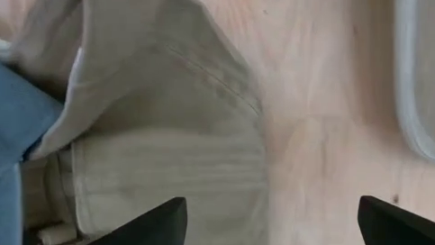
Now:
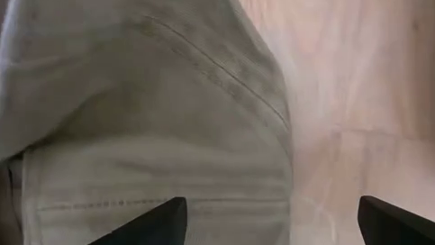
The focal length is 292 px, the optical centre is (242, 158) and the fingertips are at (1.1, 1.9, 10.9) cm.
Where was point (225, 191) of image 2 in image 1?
[217, 164]
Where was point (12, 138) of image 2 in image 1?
[67, 132]
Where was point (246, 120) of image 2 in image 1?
[229, 112]
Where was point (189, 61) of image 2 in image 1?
[187, 71]
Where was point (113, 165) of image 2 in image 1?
[137, 149]
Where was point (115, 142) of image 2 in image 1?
[138, 133]
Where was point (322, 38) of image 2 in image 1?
[285, 45]
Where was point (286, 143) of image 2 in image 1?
[260, 128]
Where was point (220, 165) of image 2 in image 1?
[212, 145]
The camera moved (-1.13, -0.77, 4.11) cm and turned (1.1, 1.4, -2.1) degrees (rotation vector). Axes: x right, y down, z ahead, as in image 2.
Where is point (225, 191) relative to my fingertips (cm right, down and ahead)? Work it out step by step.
Same point in image 1: (217, 164)
Lens distortion: small
Without the rotation = (217, 164) rotated by (-1.1, -1.4, 2.1) degrees = (209, 169)
Disparity in y = 169 − 191 = -22 px
Pixels from centre = 169 − 158 = 11 px
Depth = (focal length × move down − pixels from centre × move ahead) / disparity = (292 × (-0.77) − 11 × 4.11) / (-22) = (-224.84 − 45.21) / (-22) = -270.05 / (-22) = 12.3 cm
Right of the camera = (x − centre x) × depth / focal length = (225 − 242) × 12.3 / 292 = -0.7 cm
Down from the camera = (y − centre y) × depth / focal length = (191 − 158) × 12.3 / 292 = 1.4 cm
Offset = (right, down, depth) − fingertips = (-0.7, 1.4, 12.3) − (1.1, 1.9, 10.9) = (-1.8, -0.5, 1.4) cm
Between the fingers? maybe
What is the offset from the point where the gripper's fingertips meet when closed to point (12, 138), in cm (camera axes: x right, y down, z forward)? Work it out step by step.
Same point in image 1: (67, 132)
Lens distortion: small
Without the rotation = (67, 132) rotated by (-1.1, -1.4, 2.1) degrees = (58, 131)
Disparity in x = 58 − 12 = 46 px
Pixels from centre = 58 − 242 = -184 px
Depth = (focal length × move right − pixels from centre × move ahead) / disparity = (292 × (-1.13) − (-184) × 4.11) / 46 = (-329.96 − (-756.24)) / 46 = 426.28 / 46 = 9.3 cm
Right of the camera = (x − centre x) × depth / focal length = (12 − 242) × 9.3 / 292 = -7.3 cm
Down from the camera = (y − centre y) × depth / focal length = (138 − 158) × 9.3 / 292 = -0.6 cm
Offset = (right, down, depth) − fingertips = (-7.3, -0.6, 9.3) − (1.1, 1.9, 10.9) = (-8.4, -2.5, -1.6) cm
Between the fingers? no
